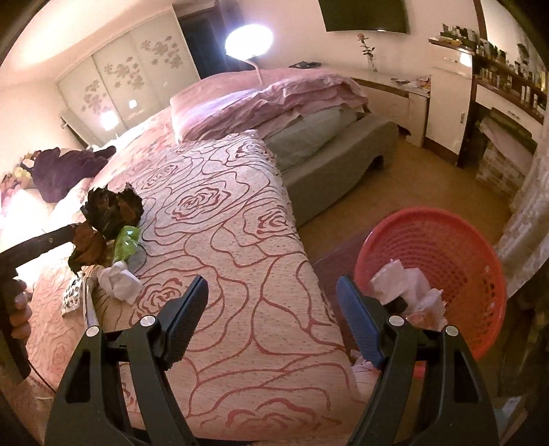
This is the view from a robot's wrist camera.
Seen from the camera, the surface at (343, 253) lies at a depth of 418 millimeters.
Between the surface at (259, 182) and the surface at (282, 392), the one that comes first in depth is the surface at (282, 392).
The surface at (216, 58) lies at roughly 2655 millimeters from the camera.
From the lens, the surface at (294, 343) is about 130 millimeters away.
